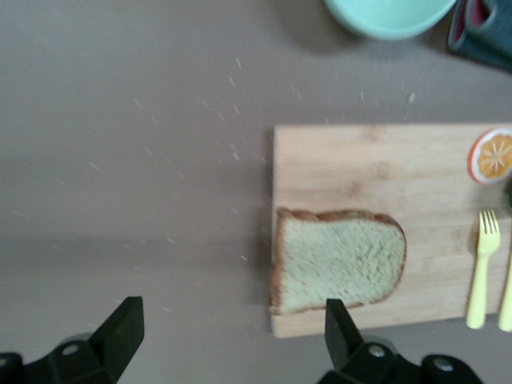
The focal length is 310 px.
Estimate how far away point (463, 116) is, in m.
0.32
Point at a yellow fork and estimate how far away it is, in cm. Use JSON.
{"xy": [490, 230], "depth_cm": 34.2}
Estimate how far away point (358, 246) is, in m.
0.32
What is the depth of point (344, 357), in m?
0.12
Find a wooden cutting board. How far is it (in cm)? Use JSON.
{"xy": [404, 172], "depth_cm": 31.7}
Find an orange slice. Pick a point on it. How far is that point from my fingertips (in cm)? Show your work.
Where the fingertips would meet: at (237, 306), depth ~ 16.4 cm
Orange slice: at (490, 160), depth ~ 32.2 cm
Ahead = object depth - fingertip depth = 32.2 - 16.4 = 15.8 cm
Right of the fingertips ~ 25.4 cm
Down from the fingertips ~ -9.4 cm
Straight-line distance = sqrt(ahead**2 + right**2 + down**2) = sqrt(15.8**2 + 25.4**2 + (-9.4)**2) = 31.4 cm
